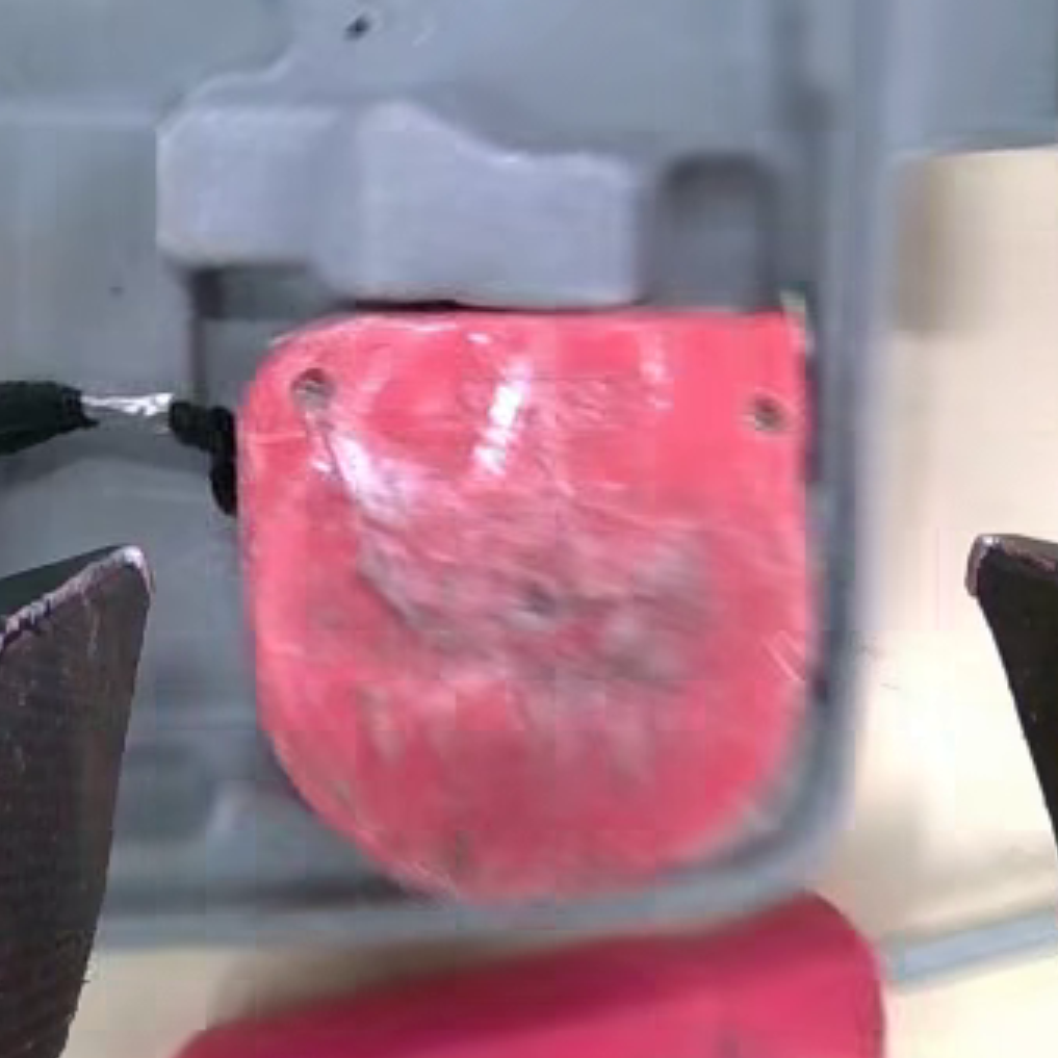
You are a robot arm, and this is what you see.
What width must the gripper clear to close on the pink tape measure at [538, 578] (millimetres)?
52 millimetres
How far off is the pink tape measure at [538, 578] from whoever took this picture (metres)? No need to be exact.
0.11 metres
